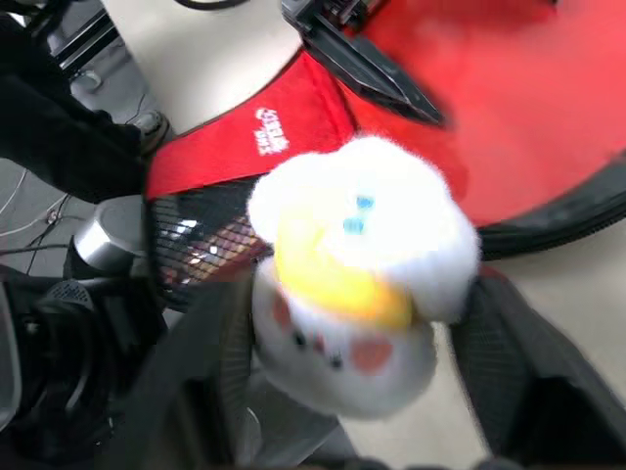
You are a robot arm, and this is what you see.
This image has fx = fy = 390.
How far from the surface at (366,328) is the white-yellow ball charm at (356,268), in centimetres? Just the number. 1.2
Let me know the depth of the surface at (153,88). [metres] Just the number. 0.291
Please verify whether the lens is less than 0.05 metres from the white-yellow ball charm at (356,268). no
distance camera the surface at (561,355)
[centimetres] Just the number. 6.5
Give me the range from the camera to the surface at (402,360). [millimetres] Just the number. 78
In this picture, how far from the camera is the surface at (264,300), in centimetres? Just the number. 8.8
